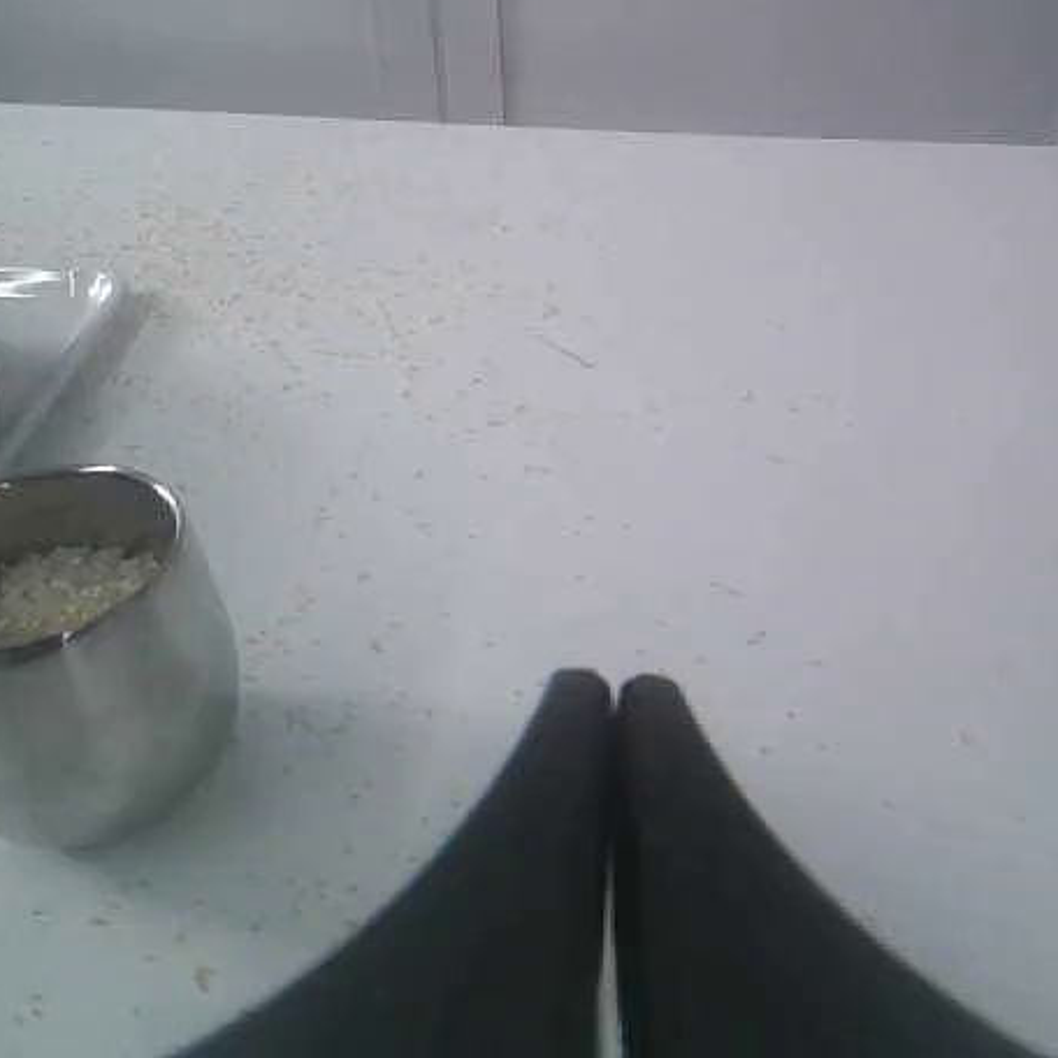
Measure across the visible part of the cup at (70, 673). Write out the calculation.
True span ≈ 9.6 cm
Edge pixels: (6, 481), (123, 833)
Span in the image = √((123 − 6)² + (833 − 481)²) = 371 px
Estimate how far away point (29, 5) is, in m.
1.104
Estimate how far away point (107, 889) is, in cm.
29.6
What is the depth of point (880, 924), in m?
0.288
